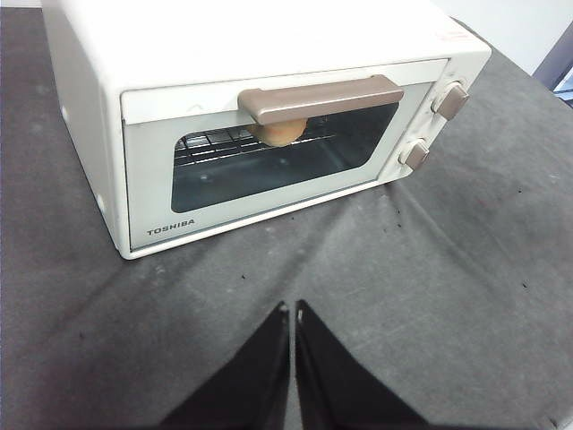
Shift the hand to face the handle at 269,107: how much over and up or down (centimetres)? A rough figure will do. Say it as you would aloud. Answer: left by two centimetres and up by five centimetres
